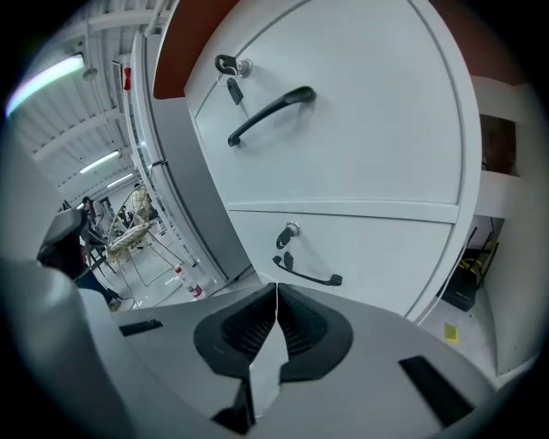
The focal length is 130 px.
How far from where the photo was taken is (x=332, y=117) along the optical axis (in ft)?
0.241

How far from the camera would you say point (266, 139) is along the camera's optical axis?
0.116 meters

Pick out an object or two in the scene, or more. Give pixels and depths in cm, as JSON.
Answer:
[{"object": "small round metal lock", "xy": [293, 227], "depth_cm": 14.9}]

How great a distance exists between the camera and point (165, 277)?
87.5 centimetres

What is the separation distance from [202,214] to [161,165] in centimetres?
26.5

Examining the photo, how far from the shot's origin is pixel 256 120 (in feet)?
0.320

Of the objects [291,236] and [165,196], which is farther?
[165,196]

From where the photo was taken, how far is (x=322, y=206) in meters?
0.115

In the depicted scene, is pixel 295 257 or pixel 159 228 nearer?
pixel 295 257

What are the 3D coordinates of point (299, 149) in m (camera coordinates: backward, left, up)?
(-0.102, -0.019, 0.059)

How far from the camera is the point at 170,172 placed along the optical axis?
410 millimetres

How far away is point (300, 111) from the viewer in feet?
0.273

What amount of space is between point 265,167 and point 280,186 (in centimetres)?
2.7

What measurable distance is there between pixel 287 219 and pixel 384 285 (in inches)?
5.21

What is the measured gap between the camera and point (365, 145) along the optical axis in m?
0.070

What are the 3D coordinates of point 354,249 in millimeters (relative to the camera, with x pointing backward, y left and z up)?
(-112, -75, -29)

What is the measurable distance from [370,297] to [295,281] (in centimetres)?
12.5

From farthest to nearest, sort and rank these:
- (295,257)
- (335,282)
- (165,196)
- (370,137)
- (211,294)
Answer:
(211,294) → (165,196) → (295,257) → (335,282) → (370,137)
